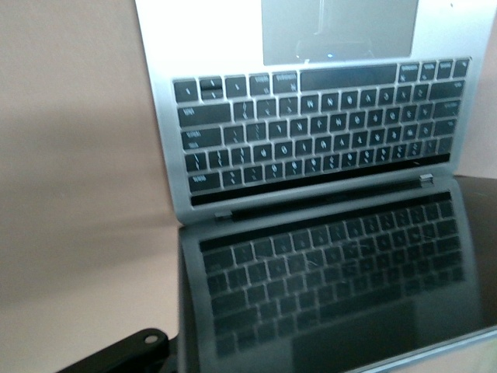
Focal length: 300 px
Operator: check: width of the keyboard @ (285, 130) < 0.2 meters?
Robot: Yes.
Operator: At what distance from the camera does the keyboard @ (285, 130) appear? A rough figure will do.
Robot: Roughly 0.26 meters.
